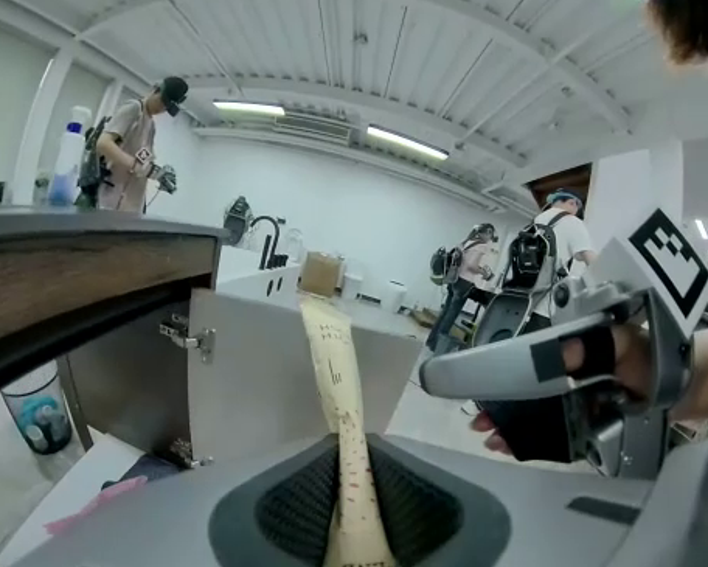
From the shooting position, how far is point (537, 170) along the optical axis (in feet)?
8.726

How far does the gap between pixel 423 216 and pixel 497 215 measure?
5.445 feet

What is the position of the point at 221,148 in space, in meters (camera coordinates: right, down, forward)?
(-2.640, -2.853, 4.189)

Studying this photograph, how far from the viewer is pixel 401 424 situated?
1136mm

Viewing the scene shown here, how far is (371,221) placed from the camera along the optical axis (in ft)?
14.606

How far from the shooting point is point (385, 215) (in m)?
4.444

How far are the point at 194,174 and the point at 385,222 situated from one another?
13.488 ft

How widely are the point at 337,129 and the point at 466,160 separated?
7.080 feet

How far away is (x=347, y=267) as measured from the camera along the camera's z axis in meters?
4.484

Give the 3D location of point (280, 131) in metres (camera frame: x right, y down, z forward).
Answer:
(-1.290, -2.806, 3.891)

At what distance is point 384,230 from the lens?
4476 millimetres

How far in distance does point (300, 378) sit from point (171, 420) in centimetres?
31.1

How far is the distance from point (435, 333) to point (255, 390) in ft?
7.935

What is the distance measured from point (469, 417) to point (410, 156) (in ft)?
14.297

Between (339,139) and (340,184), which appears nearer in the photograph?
(339,139)

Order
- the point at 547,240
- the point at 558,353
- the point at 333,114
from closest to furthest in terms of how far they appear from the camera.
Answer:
the point at 558,353 → the point at 547,240 → the point at 333,114

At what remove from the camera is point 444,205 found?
14.635ft

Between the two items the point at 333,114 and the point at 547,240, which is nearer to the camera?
the point at 547,240

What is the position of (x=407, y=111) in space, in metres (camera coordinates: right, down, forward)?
(0.708, -2.293, 2.806)

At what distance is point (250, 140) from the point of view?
4204 millimetres

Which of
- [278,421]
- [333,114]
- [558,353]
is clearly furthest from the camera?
[333,114]

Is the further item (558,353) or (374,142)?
(374,142)

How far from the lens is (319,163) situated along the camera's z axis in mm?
4310
